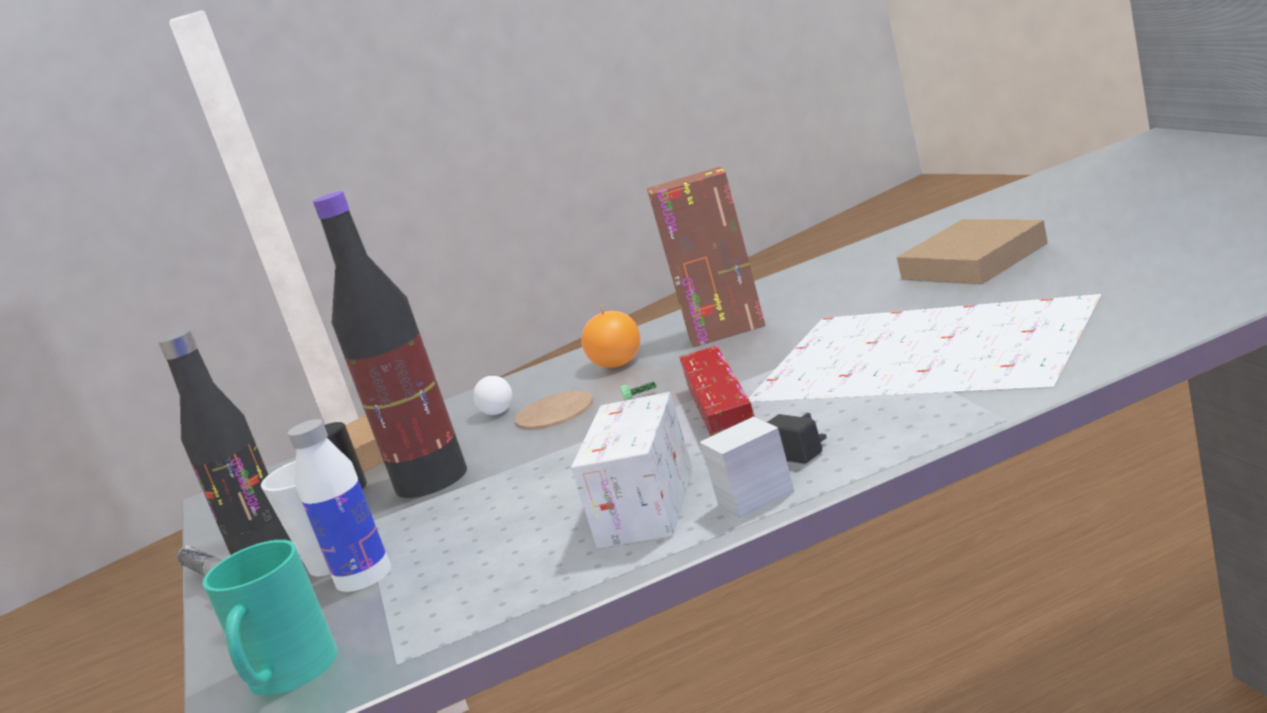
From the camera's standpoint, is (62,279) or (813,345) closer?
(813,345)

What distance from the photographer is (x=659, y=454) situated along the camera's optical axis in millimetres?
1053

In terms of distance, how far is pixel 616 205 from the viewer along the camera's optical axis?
4.76 meters

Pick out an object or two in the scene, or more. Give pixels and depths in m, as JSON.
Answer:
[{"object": "box", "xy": [972, 251], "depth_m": 1.414}]

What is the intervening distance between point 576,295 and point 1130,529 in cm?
253.0

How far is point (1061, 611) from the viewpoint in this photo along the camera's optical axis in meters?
2.37

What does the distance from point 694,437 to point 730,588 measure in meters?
1.61

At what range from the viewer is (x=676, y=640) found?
103.96 inches

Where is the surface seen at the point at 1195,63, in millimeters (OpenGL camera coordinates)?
(720, 375, -1665)

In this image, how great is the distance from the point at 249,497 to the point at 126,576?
9.480ft

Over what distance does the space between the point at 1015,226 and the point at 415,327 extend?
67.9 centimetres

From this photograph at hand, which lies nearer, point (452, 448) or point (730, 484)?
point (730, 484)

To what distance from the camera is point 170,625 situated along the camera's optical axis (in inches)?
133.76

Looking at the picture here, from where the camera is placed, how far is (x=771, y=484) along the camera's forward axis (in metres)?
1.05

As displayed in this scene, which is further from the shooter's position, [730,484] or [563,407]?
[563,407]

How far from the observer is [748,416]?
1.17m

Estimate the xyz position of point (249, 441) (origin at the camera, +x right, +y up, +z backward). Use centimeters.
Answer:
(-35.4, -7.8, -119.9)

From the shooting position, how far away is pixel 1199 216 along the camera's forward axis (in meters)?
1.40
